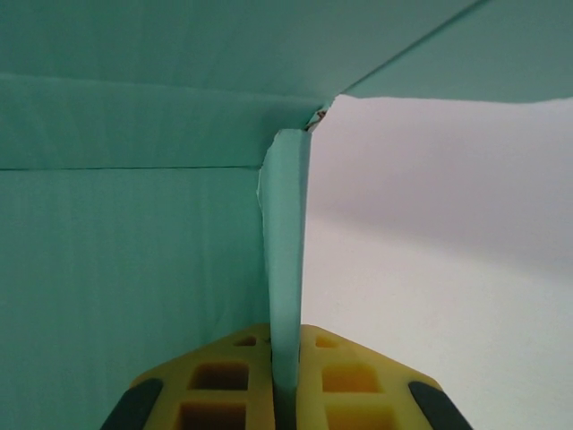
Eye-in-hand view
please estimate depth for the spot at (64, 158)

~0.092 metres

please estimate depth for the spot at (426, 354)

~0.263 metres

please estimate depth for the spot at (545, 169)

~0.277 metres

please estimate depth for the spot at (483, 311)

~0.257 metres

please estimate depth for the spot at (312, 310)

~0.330 metres

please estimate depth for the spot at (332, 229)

~0.359 metres

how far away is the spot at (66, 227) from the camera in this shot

~0.098 metres

